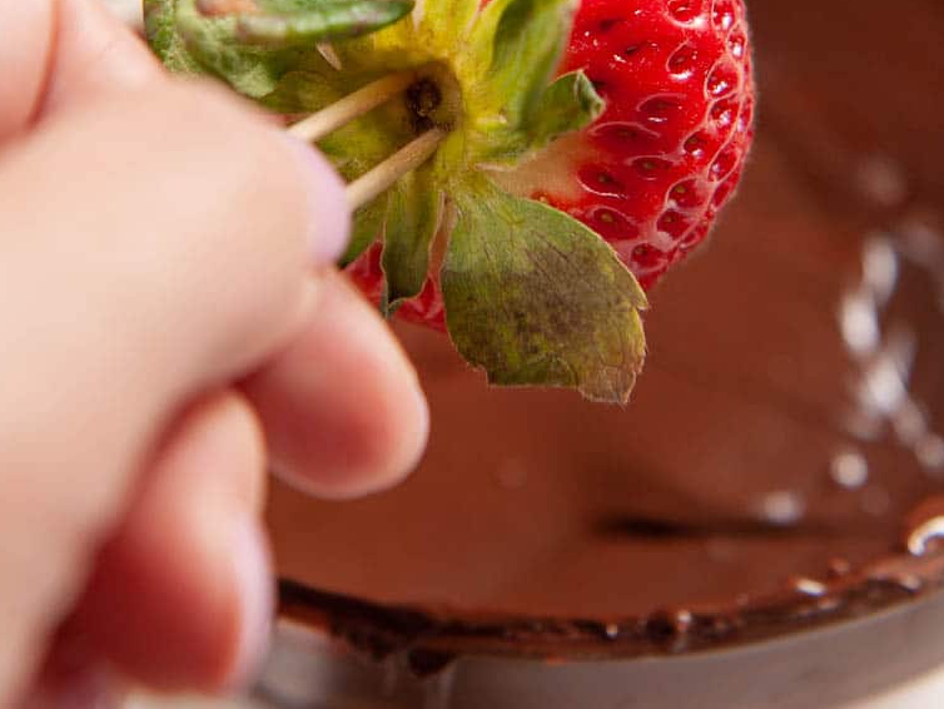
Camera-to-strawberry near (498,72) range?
8.6 in
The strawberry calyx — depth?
8.7 in
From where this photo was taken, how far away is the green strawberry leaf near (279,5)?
8.3 in
